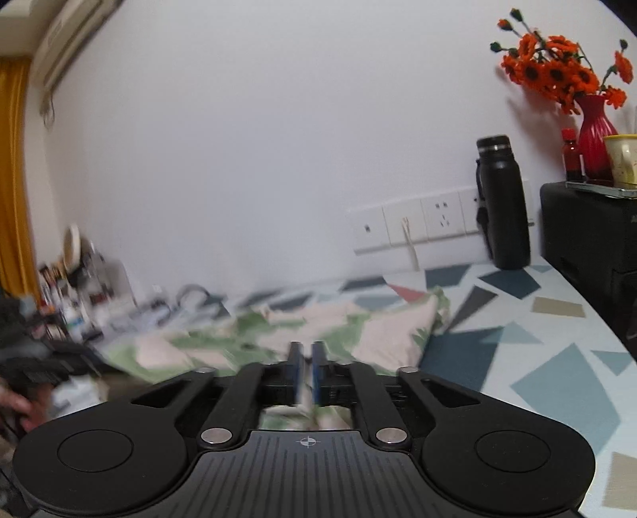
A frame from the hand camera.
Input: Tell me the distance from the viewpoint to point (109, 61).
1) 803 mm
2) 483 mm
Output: 1) 803 mm
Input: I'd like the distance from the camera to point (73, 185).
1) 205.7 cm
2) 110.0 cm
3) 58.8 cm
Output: 2) 110.0 cm
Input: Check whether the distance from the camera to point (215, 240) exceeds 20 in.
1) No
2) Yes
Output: 2) Yes
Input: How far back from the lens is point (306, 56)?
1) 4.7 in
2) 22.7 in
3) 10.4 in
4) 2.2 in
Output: 2) 22.7 in
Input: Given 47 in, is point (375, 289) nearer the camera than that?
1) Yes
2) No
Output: 1) Yes
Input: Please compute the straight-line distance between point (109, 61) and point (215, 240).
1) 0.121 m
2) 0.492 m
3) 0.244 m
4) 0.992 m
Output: 4) 0.992 m
